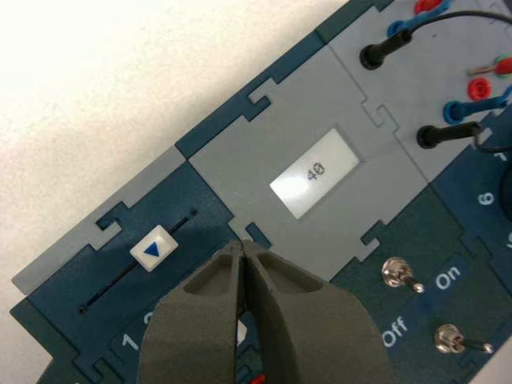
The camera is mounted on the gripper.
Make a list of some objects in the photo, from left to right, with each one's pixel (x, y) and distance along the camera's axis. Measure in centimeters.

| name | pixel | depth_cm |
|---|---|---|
| black cable plug | [372, 57] | 18.7 |
| blue cable plug | [398, 26] | 19.3 |
| black cable plug | [429, 137] | 19.4 |

